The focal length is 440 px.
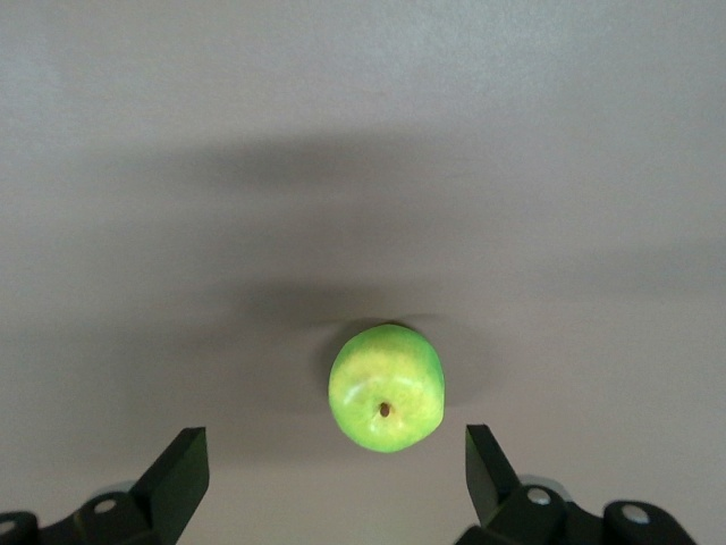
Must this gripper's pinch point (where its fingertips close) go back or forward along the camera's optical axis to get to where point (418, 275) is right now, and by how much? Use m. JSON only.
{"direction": "forward", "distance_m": 0.147}

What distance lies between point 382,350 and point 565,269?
0.14 meters

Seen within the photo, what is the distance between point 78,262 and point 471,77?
30.0cm

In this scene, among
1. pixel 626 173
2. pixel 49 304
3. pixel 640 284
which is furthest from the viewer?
pixel 49 304

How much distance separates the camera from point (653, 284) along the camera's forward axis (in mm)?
304

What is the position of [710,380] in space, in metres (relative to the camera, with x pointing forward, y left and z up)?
(0.332, -0.264, -0.081)

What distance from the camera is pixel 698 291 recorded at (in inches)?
11.99

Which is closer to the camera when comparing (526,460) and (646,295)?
(646,295)

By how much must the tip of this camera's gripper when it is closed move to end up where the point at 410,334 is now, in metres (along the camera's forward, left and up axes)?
(0.150, -0.043, 0.017)

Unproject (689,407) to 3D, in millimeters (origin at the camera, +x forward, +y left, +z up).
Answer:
(342, -255, -105)

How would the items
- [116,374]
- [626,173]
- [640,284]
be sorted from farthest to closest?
[116,374] > [640,284] > [626,173]

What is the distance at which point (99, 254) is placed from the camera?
31.6 centimetres

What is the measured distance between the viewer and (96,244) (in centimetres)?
31.3

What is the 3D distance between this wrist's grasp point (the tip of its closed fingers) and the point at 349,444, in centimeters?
22.7

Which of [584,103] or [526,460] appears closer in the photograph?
[584,103]

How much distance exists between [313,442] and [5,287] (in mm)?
269

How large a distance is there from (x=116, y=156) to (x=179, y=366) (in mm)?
165

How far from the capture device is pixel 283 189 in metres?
0.29

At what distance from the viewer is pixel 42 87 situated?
0.27 meters

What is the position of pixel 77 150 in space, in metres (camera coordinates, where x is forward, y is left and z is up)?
(0.288, 0.191, 0.082)

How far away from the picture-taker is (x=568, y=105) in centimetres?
26.3

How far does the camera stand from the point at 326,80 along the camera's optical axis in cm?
26.4

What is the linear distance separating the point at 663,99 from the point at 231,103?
261 mm

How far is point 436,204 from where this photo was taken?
0.29m

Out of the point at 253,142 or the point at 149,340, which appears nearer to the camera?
the point at 253,142

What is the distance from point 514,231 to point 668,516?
218mm

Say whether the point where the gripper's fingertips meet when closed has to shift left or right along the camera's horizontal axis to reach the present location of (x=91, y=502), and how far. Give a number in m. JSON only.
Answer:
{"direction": "left", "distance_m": 0.055}
